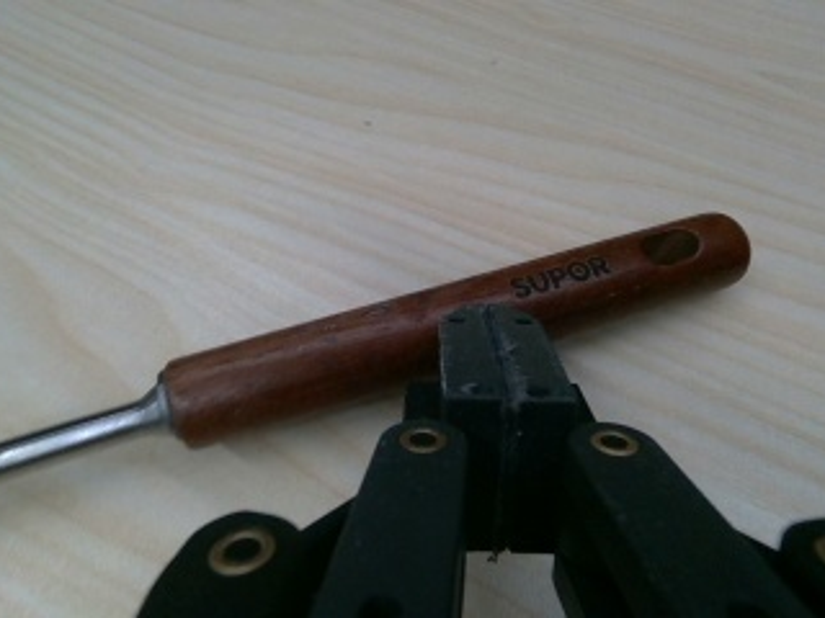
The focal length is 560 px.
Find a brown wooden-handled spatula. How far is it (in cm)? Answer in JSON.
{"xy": [279, 374], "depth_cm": 10.3}
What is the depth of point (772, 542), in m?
0.100
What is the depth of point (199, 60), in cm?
17.9
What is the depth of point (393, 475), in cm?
6.3
